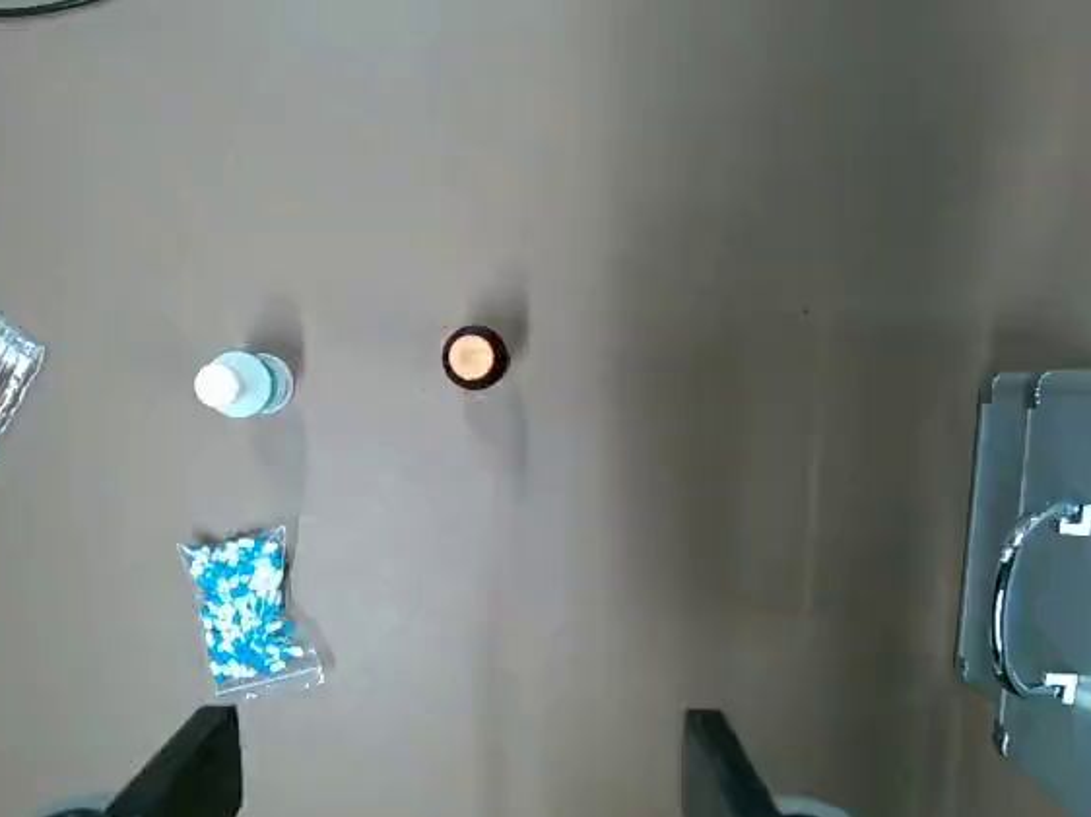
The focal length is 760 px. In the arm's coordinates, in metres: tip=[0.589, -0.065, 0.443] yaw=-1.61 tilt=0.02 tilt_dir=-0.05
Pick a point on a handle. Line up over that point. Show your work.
Handle: pixel (1070, 519)
Going straight down, the gripper lands at: (505, 479)
Gap right in the picture: about 0.316 m
Gap up in the picture: about -0.002 m
Picture right, in the arm's axes = (cos(yaw), sin(yaw)) = (cos(-1.61), sin(-1.61)) = (-0.039, -0.999)
Picture up, in the arm's axes = (-sin(yaw), cos(yaw)) = (0.999, -0.039)
Move = gap right * picture right + gap up * picture up = 0.316 * (-0.039, -0.999) + (-0.002) * (0.999, -0.039) = (-0.014, -0.316) m
Target = tip + move = (0.589, -0.065) + (-0.014, -0.316) = (0.575, -0.381) m
Distance to move = sqrt((-0.014)^2 + (-0.316)^2) = 0.316 m
Lined up before the move (within 0.02 m)? 0.316 >= 0.02, so no
